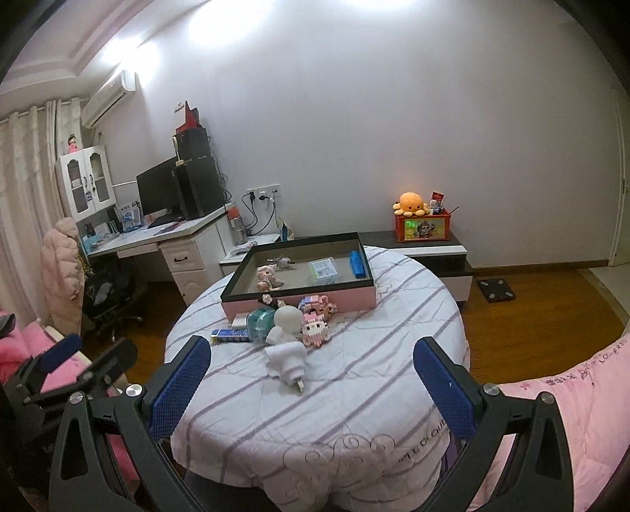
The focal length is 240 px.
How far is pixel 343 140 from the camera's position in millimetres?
1320

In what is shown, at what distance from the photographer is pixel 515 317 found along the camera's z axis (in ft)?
3.560

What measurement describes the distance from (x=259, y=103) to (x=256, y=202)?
2.276ft

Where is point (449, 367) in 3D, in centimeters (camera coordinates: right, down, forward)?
(5.4, 3.7, 7.8)

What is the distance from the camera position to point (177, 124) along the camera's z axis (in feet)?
3.893

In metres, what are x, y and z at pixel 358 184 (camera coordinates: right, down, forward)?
(0.305, -0.539, 1.436)

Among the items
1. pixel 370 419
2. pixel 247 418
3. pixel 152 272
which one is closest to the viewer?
pixel 370 419

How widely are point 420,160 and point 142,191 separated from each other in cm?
205.8

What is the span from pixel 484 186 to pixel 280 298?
5.196 feet

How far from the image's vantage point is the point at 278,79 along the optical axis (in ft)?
3.862

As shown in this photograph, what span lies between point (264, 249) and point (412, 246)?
94.7 centimetres

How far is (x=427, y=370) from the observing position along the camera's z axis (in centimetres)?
8.9

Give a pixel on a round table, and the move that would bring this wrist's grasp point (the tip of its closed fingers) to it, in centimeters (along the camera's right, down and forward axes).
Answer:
(354, 394), offset (5.4, 11.6, 13.9)

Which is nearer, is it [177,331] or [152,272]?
[177,331]

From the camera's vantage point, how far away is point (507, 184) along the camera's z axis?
3.868 feet

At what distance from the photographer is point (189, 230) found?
1.215 metres

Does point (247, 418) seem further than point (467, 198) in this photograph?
No

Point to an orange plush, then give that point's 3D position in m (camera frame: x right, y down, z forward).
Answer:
(412, 203), at (0.565, -0.371, 1.231)

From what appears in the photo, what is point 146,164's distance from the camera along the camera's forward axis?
1.616 metres
